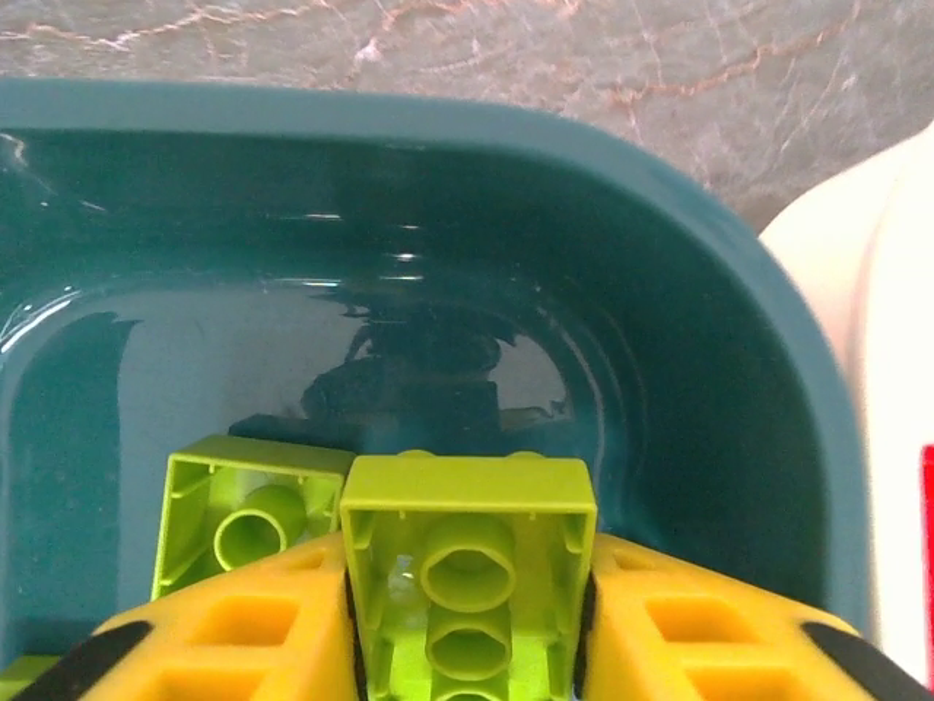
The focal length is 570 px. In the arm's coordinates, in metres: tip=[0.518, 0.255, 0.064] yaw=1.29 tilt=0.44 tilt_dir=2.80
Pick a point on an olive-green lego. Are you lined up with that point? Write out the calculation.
Olive-green lego: at (467, 564)
Where the gripper would land: (475, 560)
Error right in the picture: about -0.001 m
Error up in the picture: about 0.005 m
Picture right, in the arm's axes = (cos(yaw), sin(yaw)) = (cos(1.29), sin(1.29)) = (0.277, 0.961)
Picture up, in the arm's axes = (-sin(yaw), cos(yaw)) = (-0.961, 0.277)
Move = error right * picture right + error up * picture up = -0.001 * (0.277, 0.961) + 0.005 * (-0.961, 0.277) = (-0.005, 0.000) m
Goal = tip + move = (0.518, 0.255) + (-0.005, 0.000) = (0.513, 0.255) m
Length of the move = sqrt((-0.005)^2 + 0.000^2) = 0.005 m
Lined up (within 0.02 m)? 0.005 < 0.02, so yes
